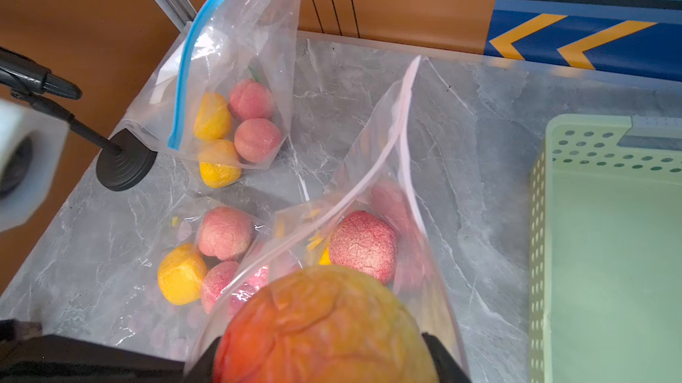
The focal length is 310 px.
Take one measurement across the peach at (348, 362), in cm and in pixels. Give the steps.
Actual span ≈ 5.0 cm
Endpoints: (214, 362), (432, 362)
Span in the image = 432 - 214 = 218 px
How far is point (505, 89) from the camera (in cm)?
41.1
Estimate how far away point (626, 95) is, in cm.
36.8
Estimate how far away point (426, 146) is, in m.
0.41
